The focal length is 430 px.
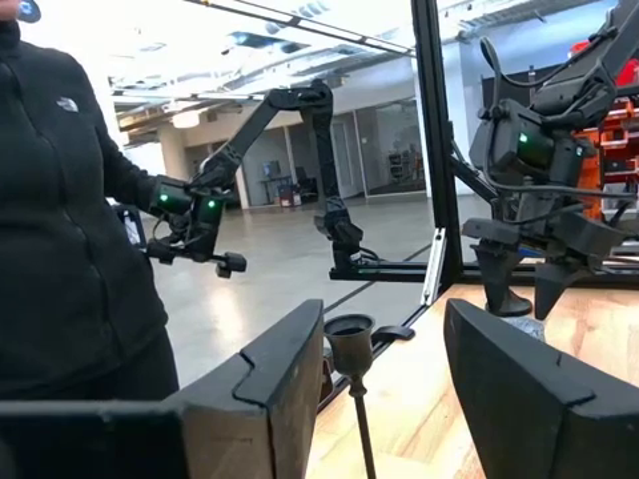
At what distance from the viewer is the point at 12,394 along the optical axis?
0.45 meters

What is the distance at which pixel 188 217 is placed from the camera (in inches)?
30.98

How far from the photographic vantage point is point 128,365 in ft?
1.84

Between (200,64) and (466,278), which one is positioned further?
(200,64)

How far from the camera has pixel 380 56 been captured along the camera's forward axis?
16.185 ft

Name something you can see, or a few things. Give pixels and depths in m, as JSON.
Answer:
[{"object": "black jacket", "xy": [32, 228], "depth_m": 0.481}]

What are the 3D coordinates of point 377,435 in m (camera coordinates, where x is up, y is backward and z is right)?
(-0.188, -0.410, 0.056)

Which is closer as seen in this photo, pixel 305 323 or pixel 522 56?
pixel 305 323

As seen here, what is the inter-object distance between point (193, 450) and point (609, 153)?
2471mm

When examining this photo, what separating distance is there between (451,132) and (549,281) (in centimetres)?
35.0

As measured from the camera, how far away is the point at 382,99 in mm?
4986

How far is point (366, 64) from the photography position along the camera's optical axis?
4.94 metres

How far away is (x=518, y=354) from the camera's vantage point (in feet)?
0.24

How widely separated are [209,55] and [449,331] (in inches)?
211.03

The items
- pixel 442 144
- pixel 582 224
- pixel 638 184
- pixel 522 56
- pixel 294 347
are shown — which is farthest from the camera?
pixel 522 56

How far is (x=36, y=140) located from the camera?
48.7 centimetres

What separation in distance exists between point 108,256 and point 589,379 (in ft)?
1.89

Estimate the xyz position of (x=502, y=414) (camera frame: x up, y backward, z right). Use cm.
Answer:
(-3.1, -7.4, 3.2)
